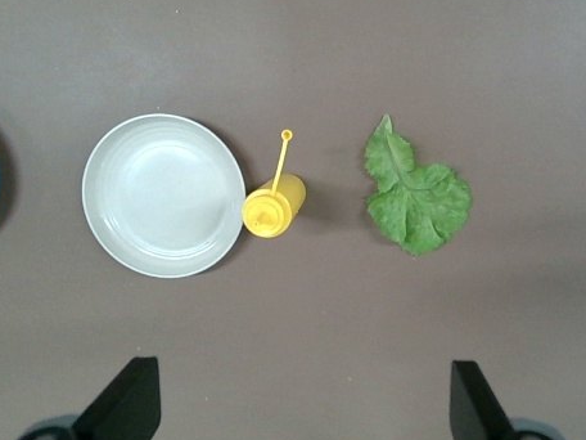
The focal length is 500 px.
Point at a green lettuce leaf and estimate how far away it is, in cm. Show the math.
Position in the image: (420, 202)
Edge pixels: (365, 157), (453, 232)
Size in pixels = √((453 - 365)² + (232 - 157)²) = 116 px
Real size ≈ 14.2 cm
Depth = focal length · real size / size in pixels = 500 · 14.2 / 116 = 61.2 cm
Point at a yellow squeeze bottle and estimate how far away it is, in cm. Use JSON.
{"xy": [271, 207], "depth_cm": 45.9}
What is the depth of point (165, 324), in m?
0.643
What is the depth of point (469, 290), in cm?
62.8
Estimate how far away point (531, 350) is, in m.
0.638
